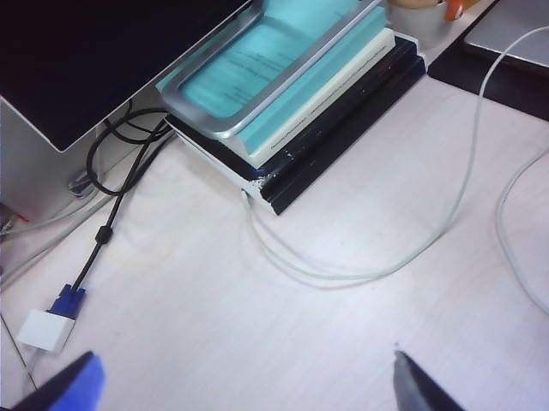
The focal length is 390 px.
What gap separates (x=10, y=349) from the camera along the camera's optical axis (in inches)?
18.50

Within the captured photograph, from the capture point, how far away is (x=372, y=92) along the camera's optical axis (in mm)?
502

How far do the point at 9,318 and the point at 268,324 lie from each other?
1.138ft

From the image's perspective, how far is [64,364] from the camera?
17.42 inches

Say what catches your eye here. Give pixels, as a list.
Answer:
- white charging cable [360, 276]

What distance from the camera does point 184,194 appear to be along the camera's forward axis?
0.53 m

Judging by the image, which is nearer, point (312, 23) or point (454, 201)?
point (454, 201)

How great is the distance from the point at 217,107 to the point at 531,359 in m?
0.40

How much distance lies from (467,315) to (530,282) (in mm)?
67

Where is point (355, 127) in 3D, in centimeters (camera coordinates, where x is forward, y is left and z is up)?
(49.7, -9.4, 10.2)

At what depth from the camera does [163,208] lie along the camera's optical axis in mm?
532

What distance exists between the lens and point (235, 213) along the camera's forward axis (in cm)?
49.5

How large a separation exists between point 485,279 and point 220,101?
0.35m

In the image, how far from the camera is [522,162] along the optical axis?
0.43m

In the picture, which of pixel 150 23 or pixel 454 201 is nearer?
pixel 150 23

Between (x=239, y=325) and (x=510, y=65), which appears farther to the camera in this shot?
(x=510, y=65)

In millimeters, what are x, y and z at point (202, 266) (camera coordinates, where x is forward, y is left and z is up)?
(465, 94, -72)

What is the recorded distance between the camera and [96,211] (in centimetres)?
56.0
